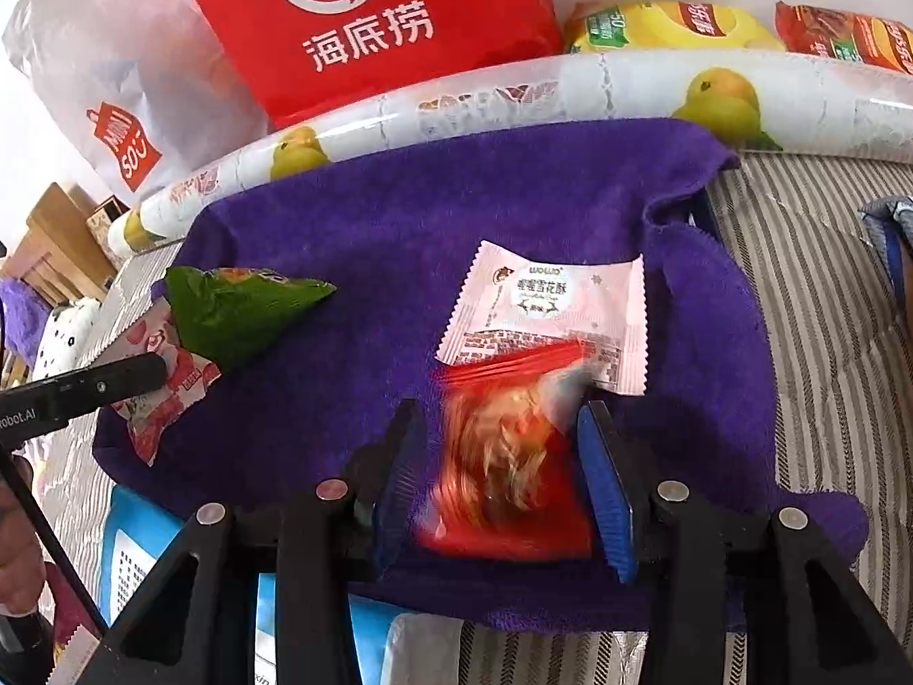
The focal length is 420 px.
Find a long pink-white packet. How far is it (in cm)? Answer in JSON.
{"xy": [514, 303], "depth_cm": 15.7}
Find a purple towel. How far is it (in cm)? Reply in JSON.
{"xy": [394, 227], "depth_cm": 22.5}
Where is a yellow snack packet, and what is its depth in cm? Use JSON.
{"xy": [627, 25], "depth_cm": 22.2}
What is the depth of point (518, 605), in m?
0.087
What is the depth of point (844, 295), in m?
0.146
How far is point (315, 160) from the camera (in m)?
0.226
